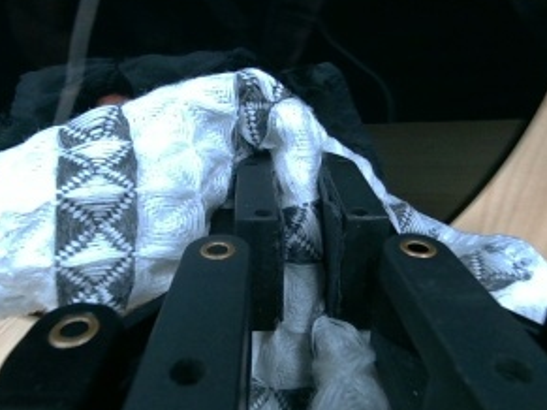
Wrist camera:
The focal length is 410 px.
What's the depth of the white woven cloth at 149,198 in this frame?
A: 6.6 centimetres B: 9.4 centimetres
B
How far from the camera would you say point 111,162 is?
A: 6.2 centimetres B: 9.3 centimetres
B
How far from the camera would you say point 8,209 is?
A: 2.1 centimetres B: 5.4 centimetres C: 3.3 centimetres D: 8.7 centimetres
D
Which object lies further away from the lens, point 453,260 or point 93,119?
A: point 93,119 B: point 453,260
A
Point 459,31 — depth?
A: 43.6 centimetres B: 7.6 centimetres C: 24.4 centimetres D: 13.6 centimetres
C
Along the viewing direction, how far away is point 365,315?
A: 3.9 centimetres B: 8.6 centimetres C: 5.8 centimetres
B
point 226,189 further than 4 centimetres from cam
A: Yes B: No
A
